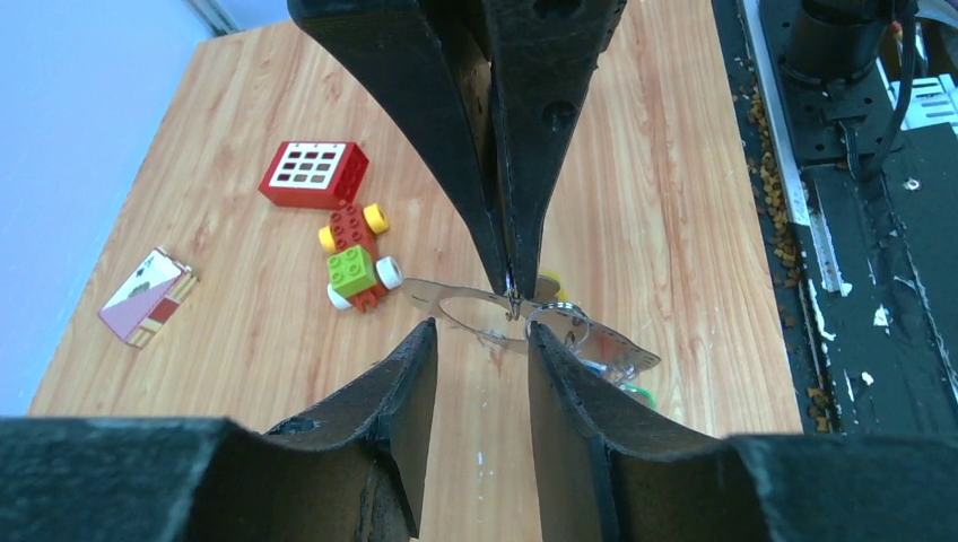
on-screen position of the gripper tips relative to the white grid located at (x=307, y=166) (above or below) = Below
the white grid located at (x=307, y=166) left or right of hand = Left
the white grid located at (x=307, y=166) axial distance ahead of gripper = 315 mm
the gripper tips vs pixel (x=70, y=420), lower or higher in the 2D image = Higher
